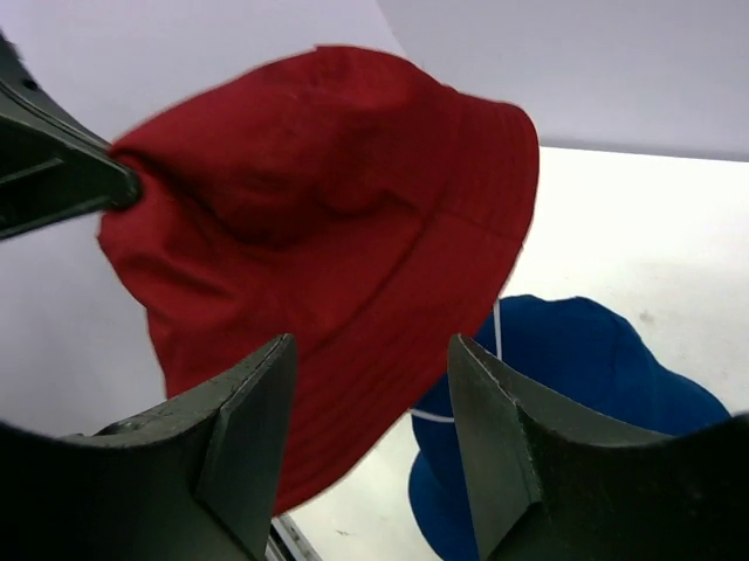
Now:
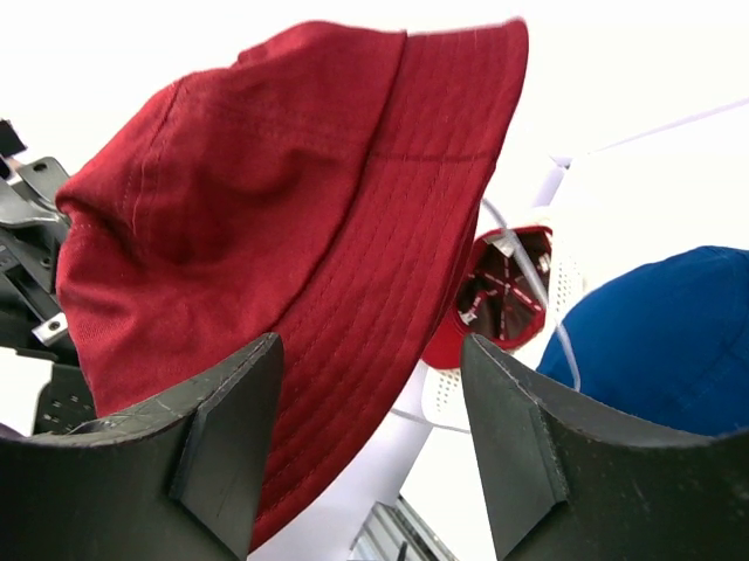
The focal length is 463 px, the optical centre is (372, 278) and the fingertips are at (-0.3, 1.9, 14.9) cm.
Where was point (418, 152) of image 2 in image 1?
[470, 217]
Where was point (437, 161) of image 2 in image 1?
[483, 230]
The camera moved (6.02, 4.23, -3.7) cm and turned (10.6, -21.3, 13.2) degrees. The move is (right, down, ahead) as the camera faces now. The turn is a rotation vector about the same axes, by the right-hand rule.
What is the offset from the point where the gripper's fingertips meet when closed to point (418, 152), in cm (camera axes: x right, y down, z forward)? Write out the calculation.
In image 1: (470, 217)
Lens distortion: small
Without the rotation = (470, 217) rotated by (-10.6, 21.3, -13.2) degrees = (661, 255)
Shift in x = 661 - 418 = 243 px
Pixels from centre = 661 - 372 = 289 px
Depth = (focal length * move right - pixels from centre * move ahead) / shift = (463 * 6.02 - 289 * (-3.7)) / 243 = (2787.26 - (-1069.3)) / 243 = 3856.56 / 243 = 15.9 cm
Right of the camera = (x - centre x) * depth / focal length = (418 - 372) * 15.9 / 463 = 1.6 cm
Down from the camera = (y - centre y) * depth / focal length = (152 - 278) * 15.9 / 463 = -4.3 cm
Offset = (right, down, depth) - fingertips = (1.6, -4.3, 15.9) - (-0.3, 1.9, 14.9) = (1.9, -6.2, 1.0) cm
Between the fingers? no
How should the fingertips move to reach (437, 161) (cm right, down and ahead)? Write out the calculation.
In image 1: (483, 230)
Lens distortion: small
Without the rotation = (483, 230) rotated by (-10.6, 21.3, -13.2) degrees = (683, 265)
Shift in x = 683 - 437 = 246 px
Pixels from centre = 683 - 372 = 311 px
Depth = (focal length * move right - pixels from centre * move ahead) / shift = (463 * 6.02 - 311 * (-3.7)) / 246 = (2787.26 - (-1150.7)) / 246 = 3937.96 / 246 = 16.0 cm
Right of the camera = (x - centre x) * depth / focal length = (437 - 372) * 16.0 / 463 = 2.2 cm
Down from the camera = (y - centre y) * depth / focal length = (161 - 278) * 16.0 / 463 = -4.0 cm
Offset = (right, down, depth) - fingertips = (2.2, -4.0, 16.0) - (-0.3, 1.9, 14.9) = (2.5, -5.9, 1.1) cm
Between the fingers? no
